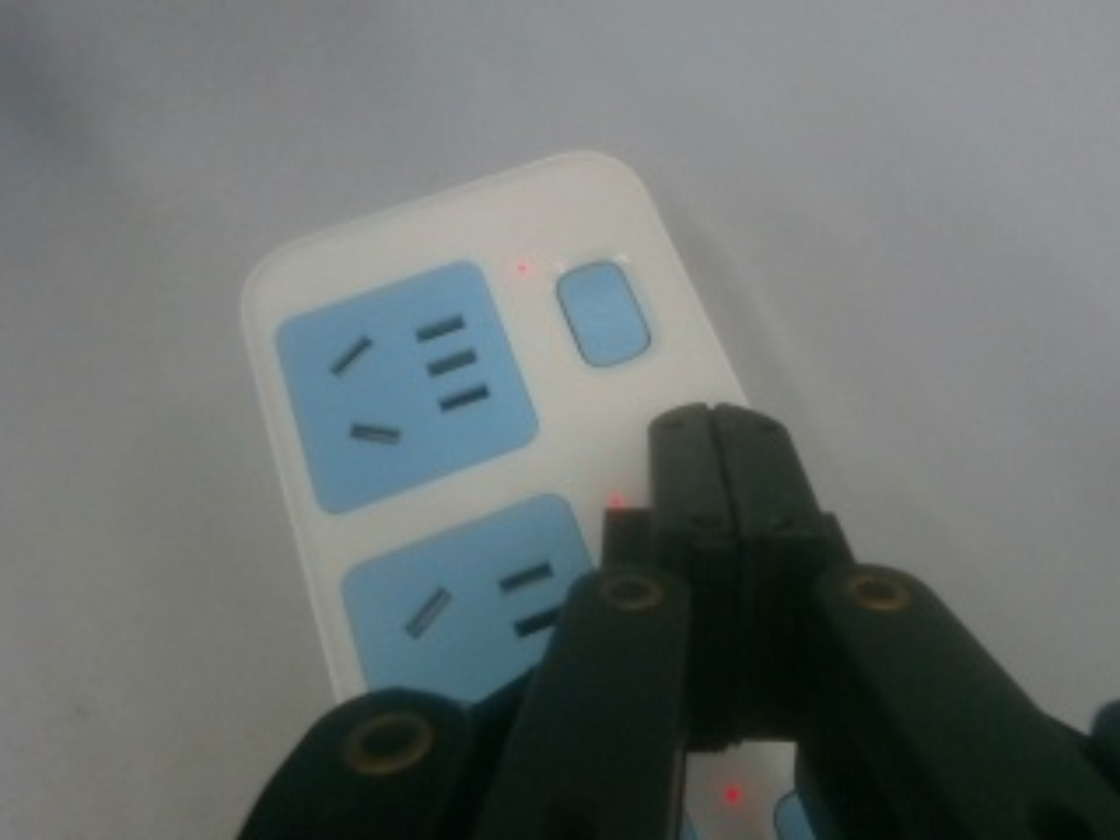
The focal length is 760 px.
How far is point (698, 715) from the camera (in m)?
0.081
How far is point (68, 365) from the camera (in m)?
0.150
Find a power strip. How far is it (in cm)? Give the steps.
Pixel: (481, 337)
Opposite edges: (289, 502), (725, 360)
Span in pixels = sqrt((725 - 289)**2 + (502 - 360)**2) = 459 px
Real span ~ 6.9 cm
Distance from the camera = focal length * real span / span in pixels = 760 * 6.9 / 459 = 11.4 cm
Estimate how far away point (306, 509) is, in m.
0.112
